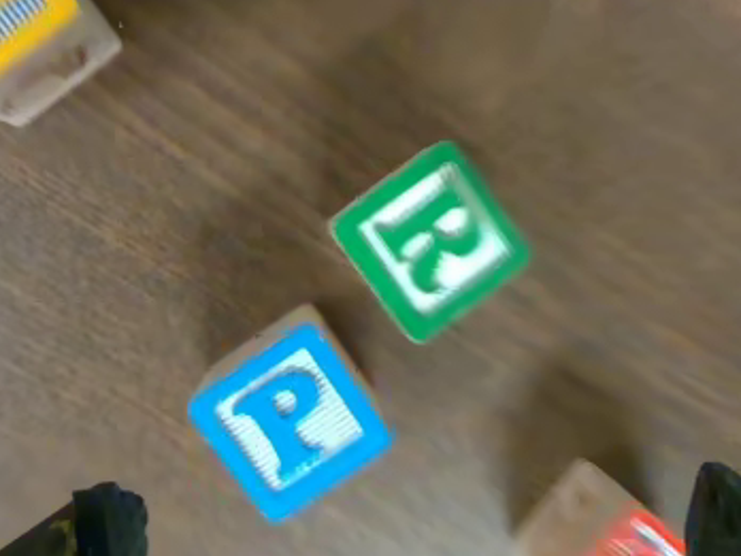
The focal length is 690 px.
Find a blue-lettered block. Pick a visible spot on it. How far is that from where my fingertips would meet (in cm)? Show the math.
Where the fingertips would meet: pixel (386, 521), depth ≈ 9.5 cm
Blue-lettered block: pixel (294, 431), depth ≈ 14.2 cm
Forward = object depth − fingertip depth = 14.2 − 9.5 = 4.7 cm
Right of the fingertips ≈ -1.9 cm
Down from the fingertips ≈ -0.2 cm
Total distance = √(forward² + right² + down²) = √(4.7² + (-1.9)² + (-0.2)²) = 5.1 cm
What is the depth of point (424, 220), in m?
0.139
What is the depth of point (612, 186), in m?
0.182
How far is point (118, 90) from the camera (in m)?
0.166
